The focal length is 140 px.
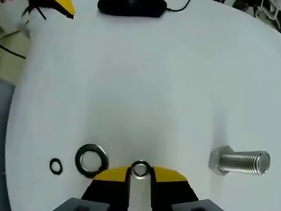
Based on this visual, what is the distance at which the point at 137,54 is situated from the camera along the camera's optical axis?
0.17 m

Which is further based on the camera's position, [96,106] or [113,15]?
[113,15]

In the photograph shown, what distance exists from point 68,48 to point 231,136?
241 mm

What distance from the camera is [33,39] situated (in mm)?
178

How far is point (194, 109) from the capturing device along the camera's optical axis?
14.6 cm

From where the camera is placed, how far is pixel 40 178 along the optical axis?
11.7 centimetres

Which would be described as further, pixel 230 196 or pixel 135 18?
pixel 135 18

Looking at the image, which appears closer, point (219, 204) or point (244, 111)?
point (219, 204)

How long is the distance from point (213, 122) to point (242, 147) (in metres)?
0.06

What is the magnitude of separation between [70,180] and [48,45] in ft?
0.64

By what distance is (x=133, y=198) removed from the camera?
118 millimetres

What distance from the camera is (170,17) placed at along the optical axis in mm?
189

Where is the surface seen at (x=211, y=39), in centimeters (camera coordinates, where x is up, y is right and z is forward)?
(10.0, 10.9, 17.8)

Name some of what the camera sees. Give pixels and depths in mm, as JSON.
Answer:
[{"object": "large washer", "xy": [81, 159], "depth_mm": 127}, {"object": "small washer", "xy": [141, 165], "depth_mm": 125}, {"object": "upright bolt", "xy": [240, 160], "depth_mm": 87}]

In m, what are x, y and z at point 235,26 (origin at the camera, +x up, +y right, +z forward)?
(0.157, 0.191, 0.197)

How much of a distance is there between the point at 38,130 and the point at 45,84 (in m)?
0.06

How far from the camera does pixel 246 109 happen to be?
0.484ft

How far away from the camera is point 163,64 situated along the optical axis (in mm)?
161
